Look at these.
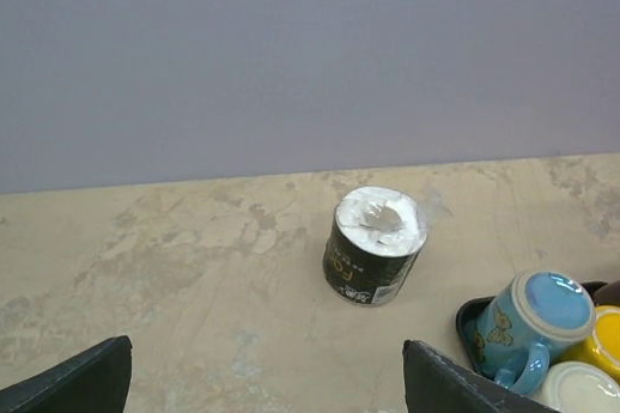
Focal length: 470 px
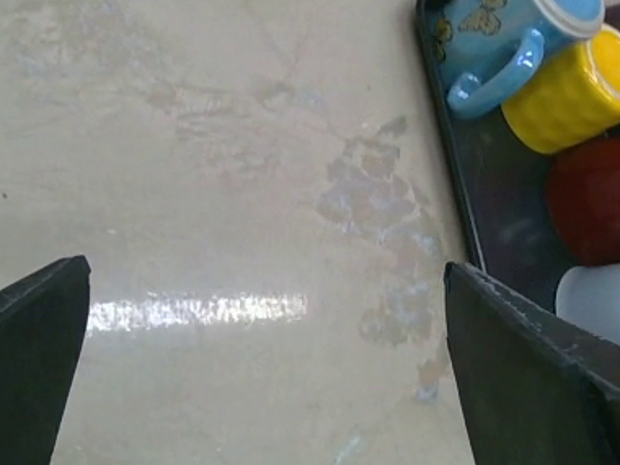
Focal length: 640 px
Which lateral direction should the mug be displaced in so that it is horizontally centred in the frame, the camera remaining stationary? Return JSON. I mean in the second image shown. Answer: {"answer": "left"}
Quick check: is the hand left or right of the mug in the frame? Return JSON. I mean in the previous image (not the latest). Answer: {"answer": "left"}
